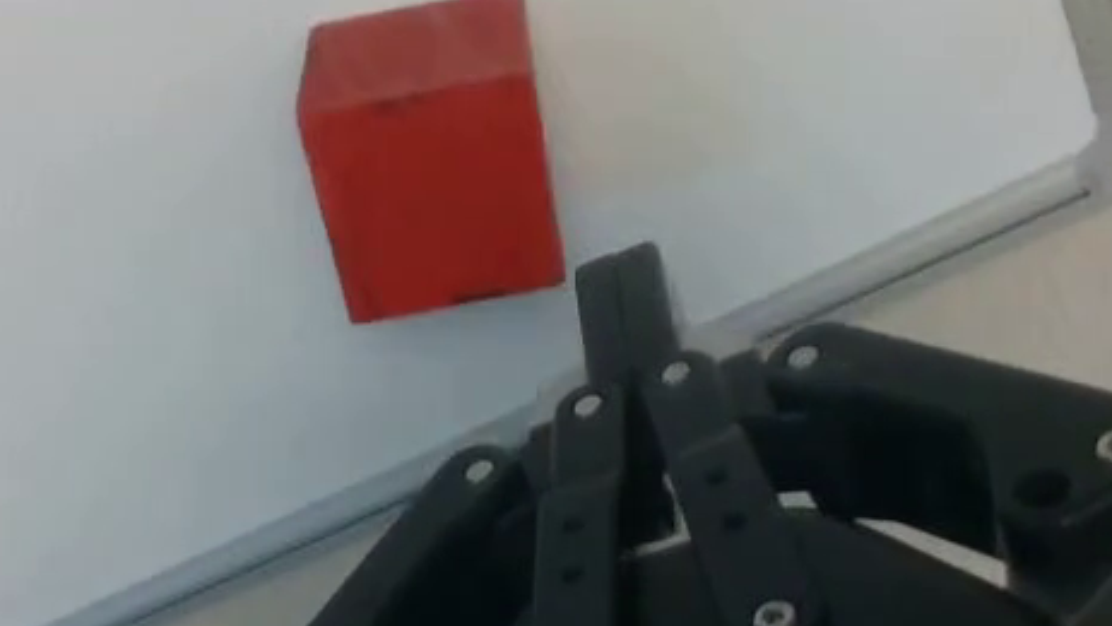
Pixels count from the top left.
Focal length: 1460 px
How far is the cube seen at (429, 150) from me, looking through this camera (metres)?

0.301

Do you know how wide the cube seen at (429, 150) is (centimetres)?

4.9

